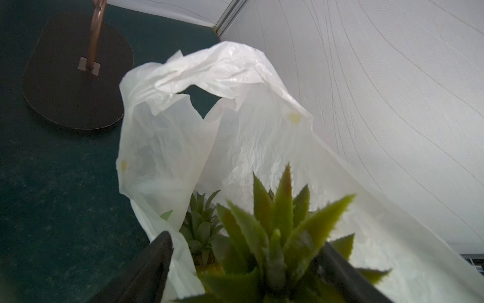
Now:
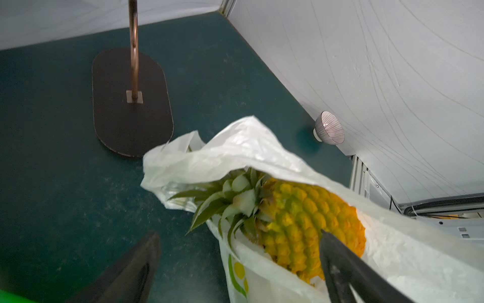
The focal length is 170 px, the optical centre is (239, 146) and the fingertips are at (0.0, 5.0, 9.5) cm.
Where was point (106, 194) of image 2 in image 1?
[5, 159]
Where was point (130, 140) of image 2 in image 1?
[69, 107]
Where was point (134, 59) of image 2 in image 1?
[95, 22]
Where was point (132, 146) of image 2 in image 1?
[69, 114]
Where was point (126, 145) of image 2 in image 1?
[59, 111]
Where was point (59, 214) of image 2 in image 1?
out of view
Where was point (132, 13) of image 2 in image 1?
out of view
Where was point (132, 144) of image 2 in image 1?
[70, 112]
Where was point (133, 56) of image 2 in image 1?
[96, 19]
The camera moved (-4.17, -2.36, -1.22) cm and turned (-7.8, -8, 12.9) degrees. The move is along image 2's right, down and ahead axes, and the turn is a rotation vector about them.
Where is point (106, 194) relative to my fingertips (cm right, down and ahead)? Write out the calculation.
In image 1: (5, 159)
Lens distortion: small
With the camera's turn undone = (5, 159) rotated by (7.8, 8, -12.9) degrees = (71, 177)
Parallax in x = 71 − 106 = -35 px
Pixels from centre = 71 − 239 = -168 px
Depth = (focal length × move right − pixels from centre × move ahead) / parallax = (170 × (-4.17) − (-168) × (-1.22)) / (-35) = (-708.9 − 204.96) / (-35) = -913.86 / (-35) = 26.1 cm
Right of the camera ≈ -20.5 cm
Down from the camera ≈ 6.9 cm
From the fingertips = (right, down, depth) − fingertips = (-20.5, 6.9, 26.1) − (0.0, 5.0, 9.5) = (-20.5, 1.9, 16.6) cm
Would the fingertips close on that exact spot? no
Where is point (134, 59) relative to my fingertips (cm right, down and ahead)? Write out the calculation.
In image 1: (95, 22)
Lens distortion: small
With the camera's turn undone = (95, 22) rotated by (7.8, 8, -12.9) degrees = (96, 34)
Parallax in x = 96 − 134 = -38 px
Pixels from centre = 96 − 239 = -143 px
Depth = (focal length × move right − pixels from centre × move ahead) / parallax = (170 × (-4.17) − (-143) × (-1.22)) / (-38) = (-708.9 − 174.46) / (-38) = -883.36 / (-38) = 23.2 cm
Right of the camera ≈ -14.4 cm
Down from the camera ≈ -11.1 cm
From the fingertips = (right, down, depth) − fingertips = (-14.4, -11.1, 23.2) − (0.0, 5.0, 9.5) = (-14.4, -16.1, 13.7) cm
Would the fingertips close on that exact spot? no
